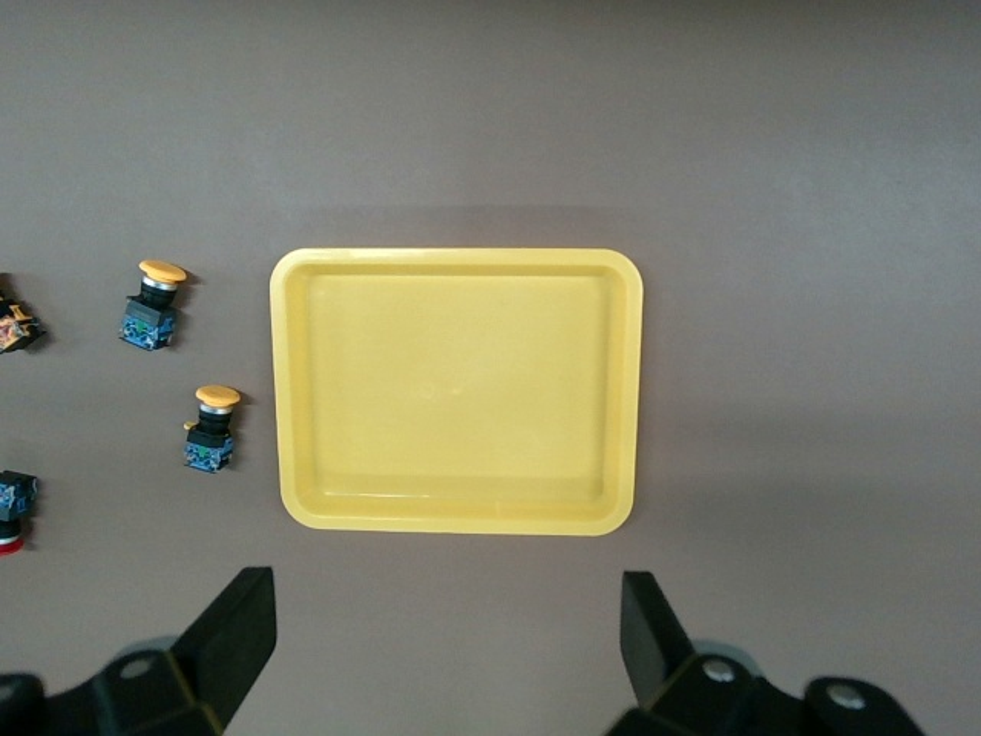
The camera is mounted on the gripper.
The range from the camera to the yellow tray at pixel x=460, y=391 is 569 mm.
In reality, the yellow tray at pixel x=460, y=391 is 334 mm wide.
